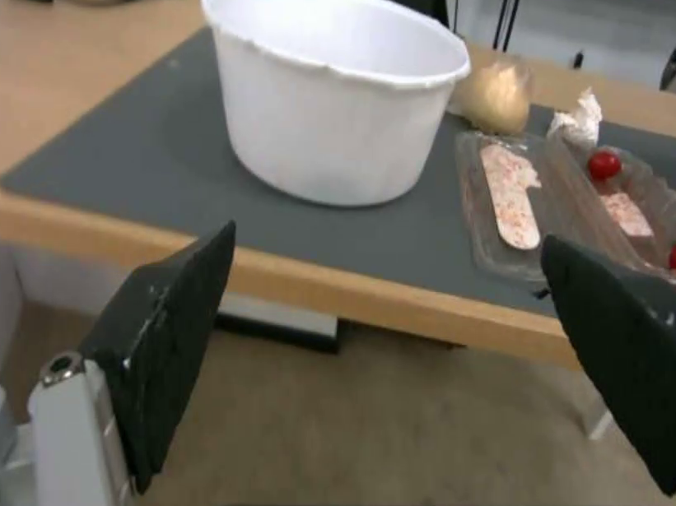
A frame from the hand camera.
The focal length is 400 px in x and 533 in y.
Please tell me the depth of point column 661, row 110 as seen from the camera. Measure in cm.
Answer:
69.5 cm
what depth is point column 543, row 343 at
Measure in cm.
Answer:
27.0 cm
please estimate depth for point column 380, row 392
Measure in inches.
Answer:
46.4 in
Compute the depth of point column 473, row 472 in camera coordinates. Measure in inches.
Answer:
41.1 in
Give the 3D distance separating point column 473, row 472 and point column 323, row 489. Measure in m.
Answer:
0.399 m
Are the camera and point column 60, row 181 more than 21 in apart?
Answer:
No
